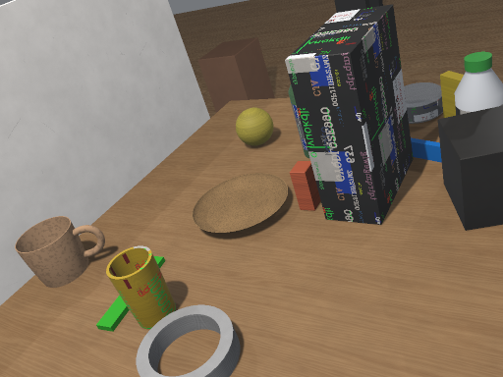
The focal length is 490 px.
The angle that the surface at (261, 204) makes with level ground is 0°.
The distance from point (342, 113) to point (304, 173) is 12.0 centimetres.
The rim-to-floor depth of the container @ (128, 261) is 7.9 centimetres.
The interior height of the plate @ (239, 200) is 1.3 centimetres.
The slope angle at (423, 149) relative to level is 89°.
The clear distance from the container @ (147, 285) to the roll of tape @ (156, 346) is 1.7 centimetres.
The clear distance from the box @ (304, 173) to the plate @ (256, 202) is 1.7 centimetres.
